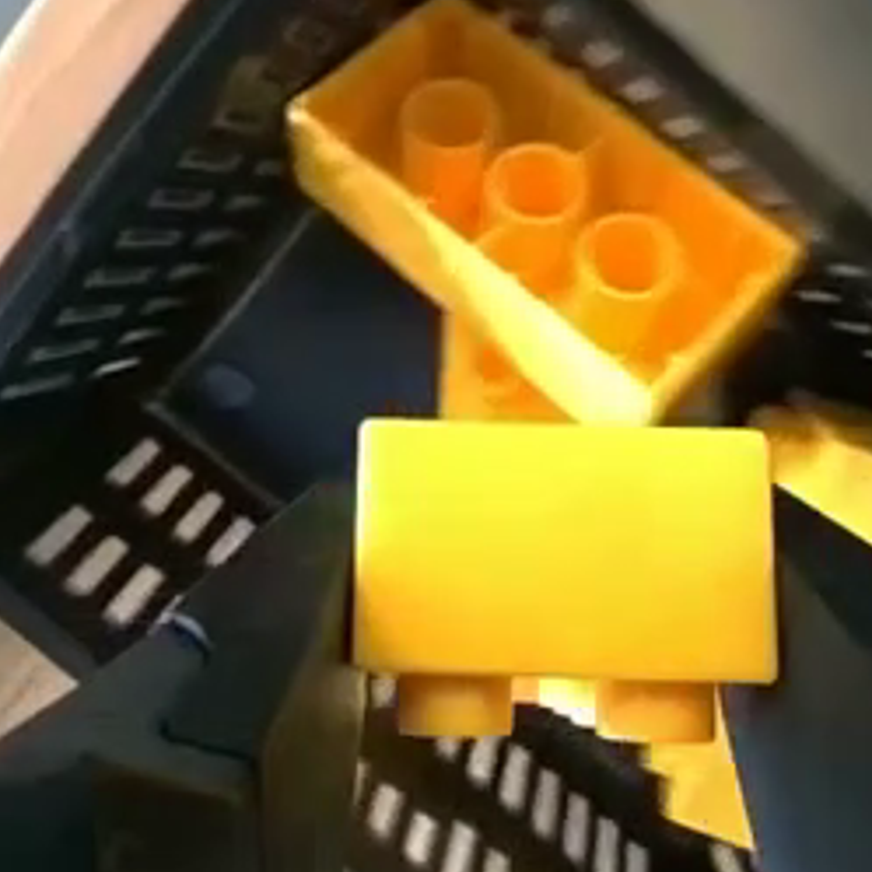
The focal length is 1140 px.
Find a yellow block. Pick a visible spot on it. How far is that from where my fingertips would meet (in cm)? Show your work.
Where the fingertips would meet: at (540, 538), depth ≈ 11.0 cm
Yellow block: at (649, 299), depth ≈ 14.5 cm
Ahead = object depth - fingertip depth = 14.5 - 11.0 = 3.5 cm
Right of the fingertips ≈ 1.7 cm
Down from the fingertips ≈ -2.4 cm
Distance = √(ahead² + right² + down²) = √(3.5² + 1.7² + (-2.4)²) = 4.6 cm
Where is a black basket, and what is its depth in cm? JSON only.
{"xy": [190, 348], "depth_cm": 19.3}
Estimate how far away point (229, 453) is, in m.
0.198
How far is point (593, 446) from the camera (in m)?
0.090
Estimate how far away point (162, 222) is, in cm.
15.5
